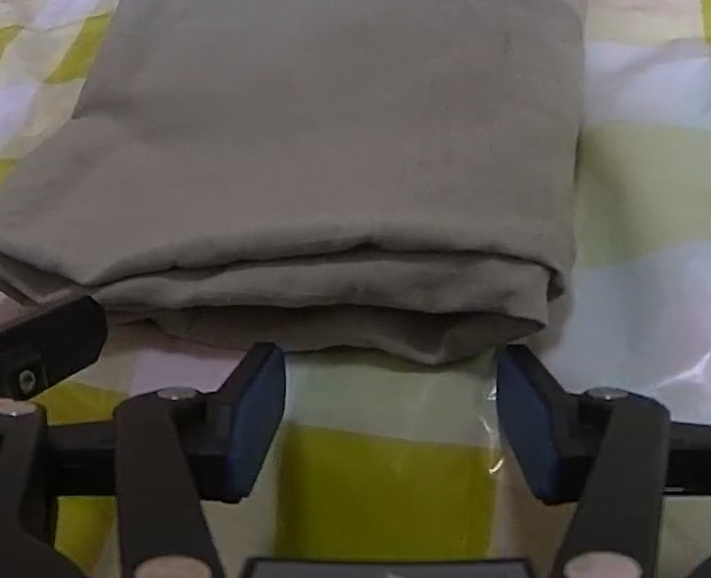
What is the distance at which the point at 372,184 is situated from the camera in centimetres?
19.2

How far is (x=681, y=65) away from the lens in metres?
0.224

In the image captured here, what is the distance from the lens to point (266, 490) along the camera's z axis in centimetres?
17.8

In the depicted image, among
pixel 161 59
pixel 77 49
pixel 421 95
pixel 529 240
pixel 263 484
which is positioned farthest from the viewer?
pixel 77 49

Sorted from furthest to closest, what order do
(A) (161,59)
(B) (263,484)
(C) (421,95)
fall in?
(A) (161,59)
(C) (421,95)
(B) (263,484)

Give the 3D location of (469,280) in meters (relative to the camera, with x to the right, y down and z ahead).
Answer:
(0.025, -0.002, 0.160)

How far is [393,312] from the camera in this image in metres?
0.180

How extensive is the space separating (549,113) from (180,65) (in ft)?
0.494

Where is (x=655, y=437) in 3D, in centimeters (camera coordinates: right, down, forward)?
(3.6, 1.9, 8.2)

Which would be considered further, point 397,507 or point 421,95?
point 421,95

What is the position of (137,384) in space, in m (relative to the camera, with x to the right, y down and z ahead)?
(-0.065, 0.030, 0.210)

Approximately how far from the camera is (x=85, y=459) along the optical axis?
8.6cm

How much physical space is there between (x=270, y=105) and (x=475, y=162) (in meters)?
0.089

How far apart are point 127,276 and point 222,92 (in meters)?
0.088

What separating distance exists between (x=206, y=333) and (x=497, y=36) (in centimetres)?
13.1

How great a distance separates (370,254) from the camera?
173mm

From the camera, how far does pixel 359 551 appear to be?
6.45 inches

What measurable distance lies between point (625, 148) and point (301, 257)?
0.335ft

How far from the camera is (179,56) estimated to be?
0.887 feet

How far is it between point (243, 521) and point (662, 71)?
7.65 inches

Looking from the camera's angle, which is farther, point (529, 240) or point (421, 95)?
point (421, 95)

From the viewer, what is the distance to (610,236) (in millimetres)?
184

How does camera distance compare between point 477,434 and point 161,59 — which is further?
point 161,59
